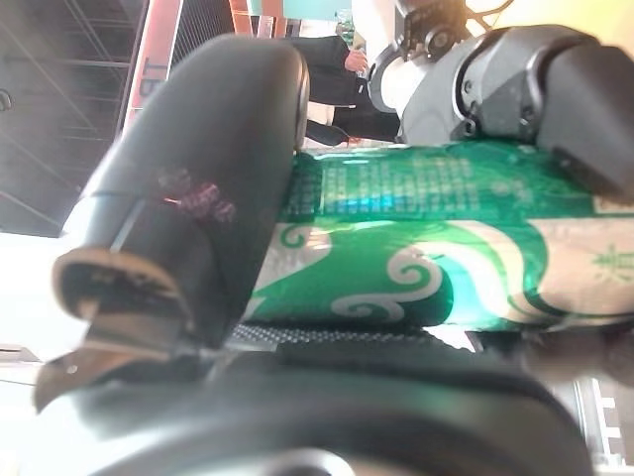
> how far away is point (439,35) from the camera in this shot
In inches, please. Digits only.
8.4
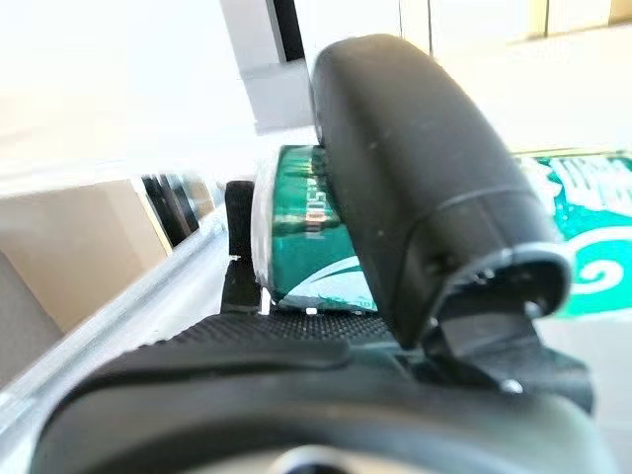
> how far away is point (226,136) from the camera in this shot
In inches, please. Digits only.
10.6
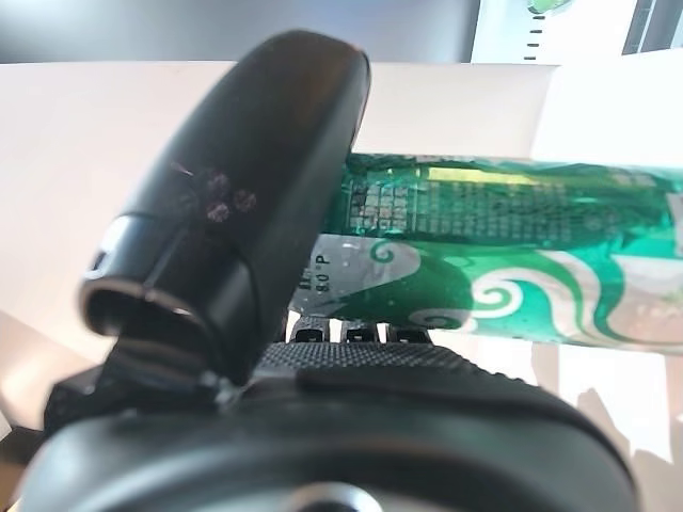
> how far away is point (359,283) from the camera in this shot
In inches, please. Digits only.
3.7
